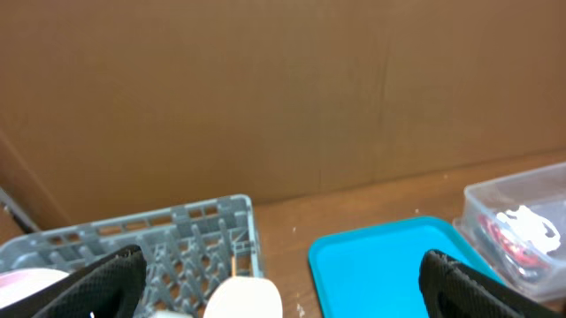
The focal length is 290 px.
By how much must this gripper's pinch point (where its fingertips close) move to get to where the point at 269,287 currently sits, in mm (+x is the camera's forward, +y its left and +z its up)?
(286, 19, -137)

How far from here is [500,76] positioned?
64.2cm

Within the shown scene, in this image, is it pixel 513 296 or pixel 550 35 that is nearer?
pixel 513 296

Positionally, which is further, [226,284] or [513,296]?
[226,284]

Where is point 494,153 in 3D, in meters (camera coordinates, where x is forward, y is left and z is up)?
(0.762, -0.565, 0.017)

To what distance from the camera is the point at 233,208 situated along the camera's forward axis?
0.612 metres

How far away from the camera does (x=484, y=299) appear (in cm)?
6.6

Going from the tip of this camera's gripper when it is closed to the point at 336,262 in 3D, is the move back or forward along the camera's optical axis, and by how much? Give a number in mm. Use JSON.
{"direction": "forward", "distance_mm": 459}

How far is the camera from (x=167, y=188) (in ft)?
2.214

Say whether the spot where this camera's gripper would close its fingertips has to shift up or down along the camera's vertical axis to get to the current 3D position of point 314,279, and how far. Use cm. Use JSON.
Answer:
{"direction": "down", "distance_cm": 19.0}

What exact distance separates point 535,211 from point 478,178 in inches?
5.50

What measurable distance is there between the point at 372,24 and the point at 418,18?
9.2cm

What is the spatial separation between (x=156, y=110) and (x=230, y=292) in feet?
1.252

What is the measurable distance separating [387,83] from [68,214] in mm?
797

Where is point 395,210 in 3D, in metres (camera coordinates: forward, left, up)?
(0.661, -0.258, -0.118)

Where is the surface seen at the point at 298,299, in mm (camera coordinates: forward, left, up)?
(505, -26, -246)

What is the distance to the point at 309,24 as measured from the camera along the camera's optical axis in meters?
0.523

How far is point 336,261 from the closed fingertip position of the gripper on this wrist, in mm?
500

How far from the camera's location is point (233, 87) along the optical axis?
0.567 metres

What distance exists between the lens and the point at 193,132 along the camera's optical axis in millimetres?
607

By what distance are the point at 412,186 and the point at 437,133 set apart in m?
0.144

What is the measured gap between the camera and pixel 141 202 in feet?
2.257

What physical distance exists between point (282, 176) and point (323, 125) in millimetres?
157

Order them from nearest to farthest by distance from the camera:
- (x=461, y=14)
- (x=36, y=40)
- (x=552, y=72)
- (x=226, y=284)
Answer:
(x=226, y=284) → (x=36, y=40) → (x=461, y=14) → (x=552, y=72)

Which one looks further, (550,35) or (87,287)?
(550,35)

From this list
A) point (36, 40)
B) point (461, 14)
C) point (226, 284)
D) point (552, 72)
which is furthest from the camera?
point (552, 72)

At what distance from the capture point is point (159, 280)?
1.501ft
